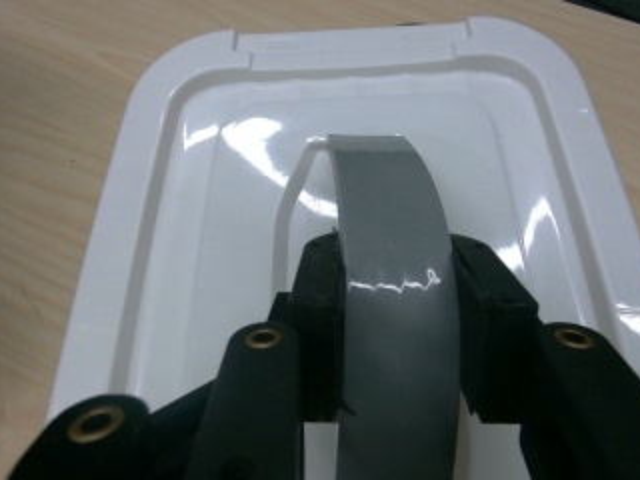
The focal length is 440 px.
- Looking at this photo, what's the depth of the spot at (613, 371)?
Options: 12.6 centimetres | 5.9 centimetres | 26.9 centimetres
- 5.9 centimetres
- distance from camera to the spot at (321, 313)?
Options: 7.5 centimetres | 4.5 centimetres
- 7.5 centimetres
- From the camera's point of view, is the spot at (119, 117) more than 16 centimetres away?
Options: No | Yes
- Yes
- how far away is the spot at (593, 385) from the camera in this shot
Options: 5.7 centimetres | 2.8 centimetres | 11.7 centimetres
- 5.7 centimetres
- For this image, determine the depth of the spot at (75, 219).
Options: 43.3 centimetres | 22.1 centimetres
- 22.1 centimetres
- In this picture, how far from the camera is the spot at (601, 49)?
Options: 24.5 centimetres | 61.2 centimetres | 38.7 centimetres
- 24.5 centimetres
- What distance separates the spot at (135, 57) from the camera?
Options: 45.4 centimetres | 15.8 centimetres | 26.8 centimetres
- 26.8 centimetres
